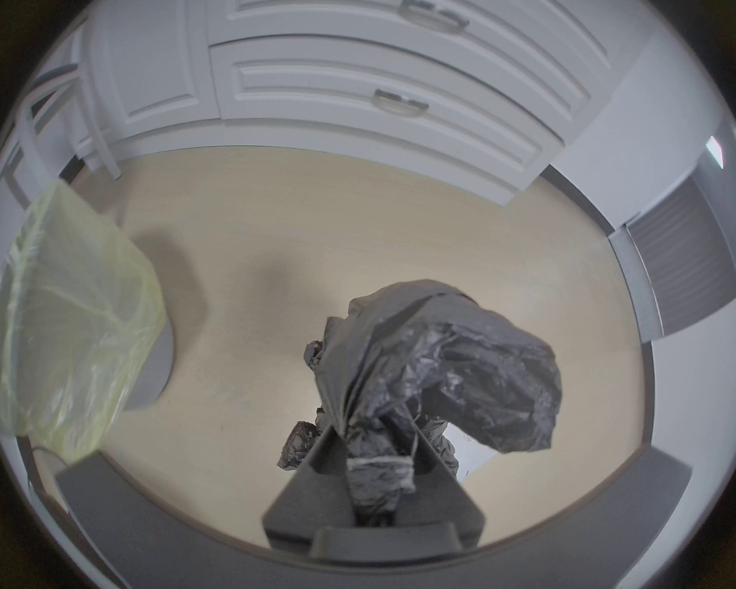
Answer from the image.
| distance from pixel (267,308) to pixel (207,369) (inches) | 5 |
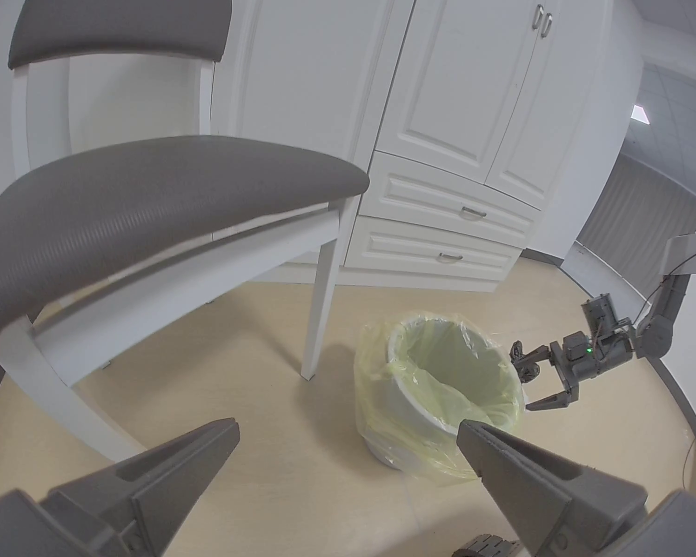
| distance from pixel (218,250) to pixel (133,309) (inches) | 3 |
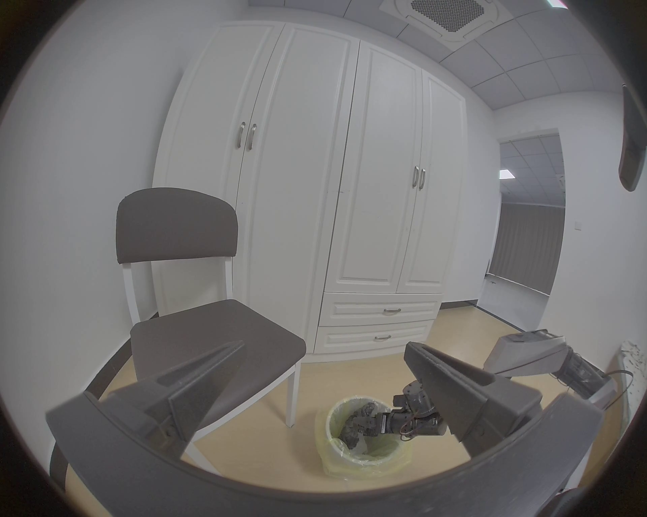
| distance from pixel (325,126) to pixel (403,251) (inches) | 27 |
